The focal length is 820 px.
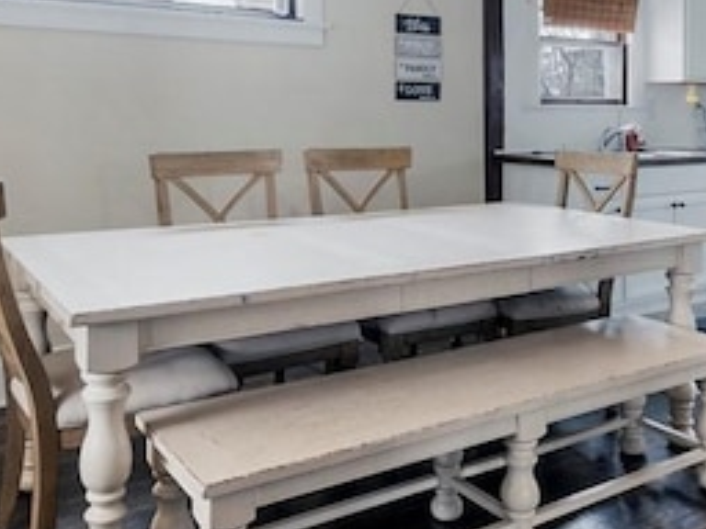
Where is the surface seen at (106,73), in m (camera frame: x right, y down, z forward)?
(-1.00, -0.80, 3.35)

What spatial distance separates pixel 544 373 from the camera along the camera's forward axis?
2.19 m

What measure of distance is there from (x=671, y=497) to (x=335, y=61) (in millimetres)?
2394

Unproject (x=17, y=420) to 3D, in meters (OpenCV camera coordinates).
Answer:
(-0.83, 0.37, 2.23)

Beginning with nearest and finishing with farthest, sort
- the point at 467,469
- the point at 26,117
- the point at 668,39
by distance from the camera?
the point at 467,469
the point at 26,117
the point at 668,39

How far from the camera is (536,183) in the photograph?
4267 mm

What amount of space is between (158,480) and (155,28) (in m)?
2.04

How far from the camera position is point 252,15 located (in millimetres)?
3676

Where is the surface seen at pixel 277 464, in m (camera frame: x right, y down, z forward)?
(-0.14, 0.38, 1.70)

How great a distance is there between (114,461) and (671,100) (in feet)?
15.3

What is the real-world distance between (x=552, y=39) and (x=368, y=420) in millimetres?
3571

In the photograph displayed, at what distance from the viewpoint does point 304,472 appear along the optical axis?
174cm

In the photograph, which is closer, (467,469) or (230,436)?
(230,436)

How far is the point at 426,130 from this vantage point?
13.8 feet

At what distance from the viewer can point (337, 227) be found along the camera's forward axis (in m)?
2.79

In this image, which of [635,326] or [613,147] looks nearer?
[635,326]

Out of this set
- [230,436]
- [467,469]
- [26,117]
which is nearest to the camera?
[230,436]

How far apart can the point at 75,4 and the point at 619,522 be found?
106 inches

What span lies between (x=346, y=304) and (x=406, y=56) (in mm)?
2377

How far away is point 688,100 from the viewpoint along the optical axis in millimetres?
5405

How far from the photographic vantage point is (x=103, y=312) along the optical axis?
1.70m

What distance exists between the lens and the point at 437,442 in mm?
1911

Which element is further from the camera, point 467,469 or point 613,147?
point 613,147
